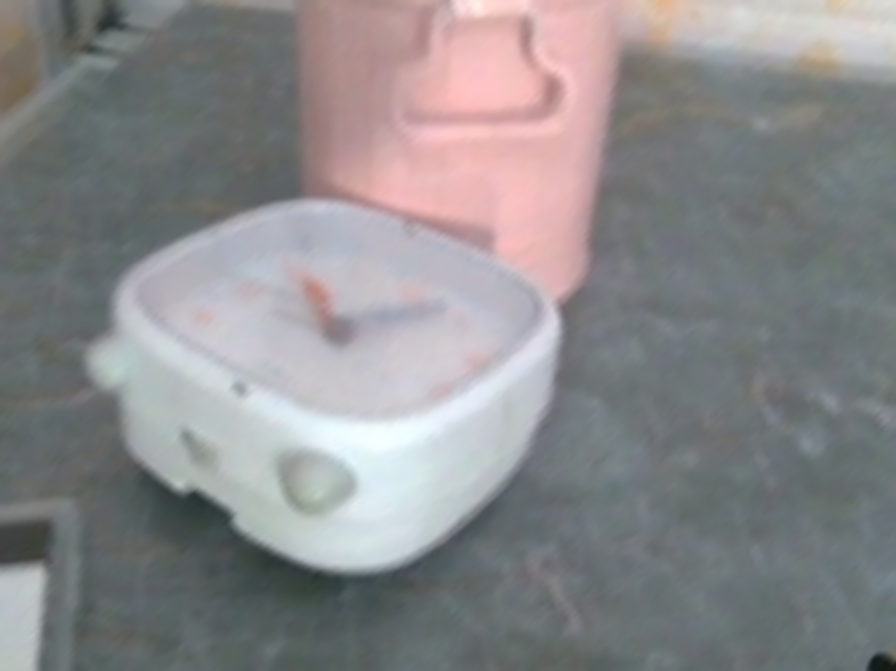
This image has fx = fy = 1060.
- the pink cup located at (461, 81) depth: 259 millimetres.
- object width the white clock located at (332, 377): 101 millimetres.
